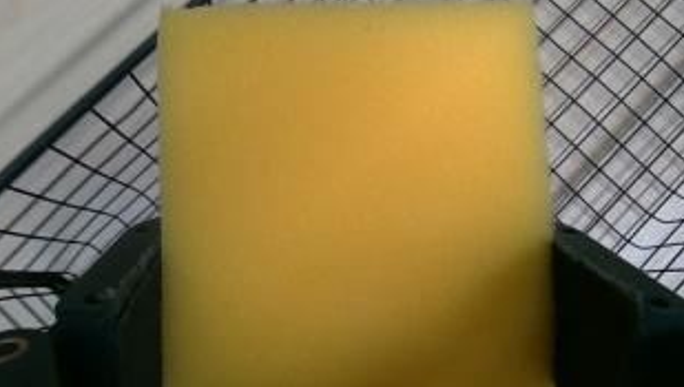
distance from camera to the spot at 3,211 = 17.3 centimeters
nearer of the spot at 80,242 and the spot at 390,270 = the spot at 390,270
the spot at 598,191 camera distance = 19.4 centimeters
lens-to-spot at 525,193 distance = 8.4 centimeters
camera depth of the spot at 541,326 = 8.4 centimeters
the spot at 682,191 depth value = 19.7 centimeters
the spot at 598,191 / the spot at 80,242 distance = 19.9 centimeters
